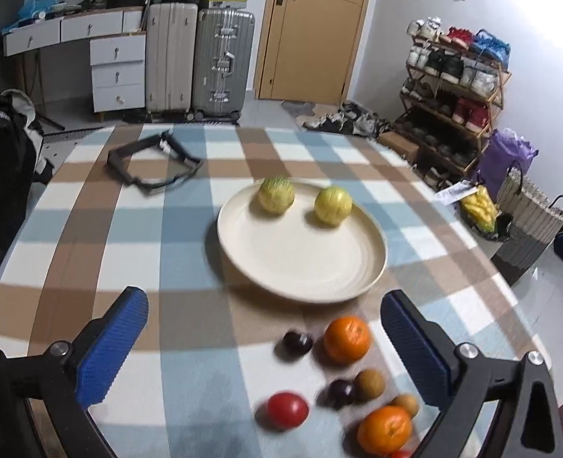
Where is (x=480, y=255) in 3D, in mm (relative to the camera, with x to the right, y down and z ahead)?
(395, 61, 448)

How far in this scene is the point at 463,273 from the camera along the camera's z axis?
401mm

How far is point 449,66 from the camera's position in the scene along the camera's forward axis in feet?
4.576

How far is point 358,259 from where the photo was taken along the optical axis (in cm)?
38.0

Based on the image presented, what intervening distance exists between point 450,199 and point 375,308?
0.871 meters

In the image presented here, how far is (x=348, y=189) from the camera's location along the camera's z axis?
0.528 m

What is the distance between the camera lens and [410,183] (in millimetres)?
610

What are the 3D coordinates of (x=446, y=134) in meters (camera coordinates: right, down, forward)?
(1.272, -0.684, 1.768)

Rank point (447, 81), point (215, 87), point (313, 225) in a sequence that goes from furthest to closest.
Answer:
1. point (215, 87)
2. point (447, 81)
3. point (313, 225)

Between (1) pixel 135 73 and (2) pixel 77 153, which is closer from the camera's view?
(2) pixel 77 153

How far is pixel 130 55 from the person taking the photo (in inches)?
58.62

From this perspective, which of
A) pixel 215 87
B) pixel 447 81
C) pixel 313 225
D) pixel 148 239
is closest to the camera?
pixel 148 239

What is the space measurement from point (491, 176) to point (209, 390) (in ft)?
5.664

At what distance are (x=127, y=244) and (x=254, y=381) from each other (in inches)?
9.13

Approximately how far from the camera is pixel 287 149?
24.14 inches

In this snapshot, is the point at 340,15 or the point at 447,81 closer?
the point at 447,81

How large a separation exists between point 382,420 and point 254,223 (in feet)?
0.984

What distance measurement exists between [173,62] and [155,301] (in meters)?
1.975

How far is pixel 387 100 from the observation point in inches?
103.92

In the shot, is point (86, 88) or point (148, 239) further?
point (86, 88)

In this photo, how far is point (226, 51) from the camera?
169.8 cm

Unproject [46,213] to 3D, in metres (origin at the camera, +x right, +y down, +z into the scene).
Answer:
(-0.364, -0.015, 0.318)

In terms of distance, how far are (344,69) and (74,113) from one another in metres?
2.967
